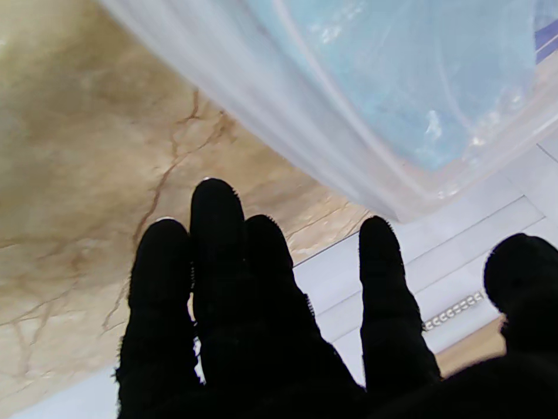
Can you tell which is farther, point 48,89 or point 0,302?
point 0,302

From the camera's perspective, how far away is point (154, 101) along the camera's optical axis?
13.2 centimetres

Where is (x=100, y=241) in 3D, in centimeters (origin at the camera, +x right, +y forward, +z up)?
(-9.6, 18.3, -1.7)

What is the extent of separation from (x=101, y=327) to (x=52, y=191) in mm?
147

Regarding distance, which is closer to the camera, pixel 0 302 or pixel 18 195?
pixel 18 195

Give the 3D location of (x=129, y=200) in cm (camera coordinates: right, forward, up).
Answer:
(-7.3, 16.7, 0.5)

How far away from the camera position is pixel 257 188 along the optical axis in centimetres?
19.7

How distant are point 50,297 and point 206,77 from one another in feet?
0.554

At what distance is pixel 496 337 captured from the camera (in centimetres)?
24.3

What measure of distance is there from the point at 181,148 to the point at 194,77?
3.7cm

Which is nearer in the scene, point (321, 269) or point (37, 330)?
point (37, 330)

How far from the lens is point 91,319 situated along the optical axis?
0.793 ft

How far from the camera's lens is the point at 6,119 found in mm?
119

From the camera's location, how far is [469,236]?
0.919 ft

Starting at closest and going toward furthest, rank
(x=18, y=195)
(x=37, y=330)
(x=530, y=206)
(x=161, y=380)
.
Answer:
(x=161, y=380) → (x=18, y=195) → (x=37, y=330) → (x=530, y=206)

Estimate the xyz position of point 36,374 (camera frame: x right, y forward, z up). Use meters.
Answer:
(-0.192, 0.273, -0.132)

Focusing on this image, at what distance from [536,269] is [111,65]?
0.148 metres

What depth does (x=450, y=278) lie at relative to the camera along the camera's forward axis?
0.271 m

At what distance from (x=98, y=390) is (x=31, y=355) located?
95mm

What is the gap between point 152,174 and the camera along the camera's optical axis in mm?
160

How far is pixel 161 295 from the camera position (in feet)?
0.320

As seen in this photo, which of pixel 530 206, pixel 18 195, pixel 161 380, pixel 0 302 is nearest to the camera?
pixel 161 380

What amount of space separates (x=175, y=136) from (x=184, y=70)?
0.032 m
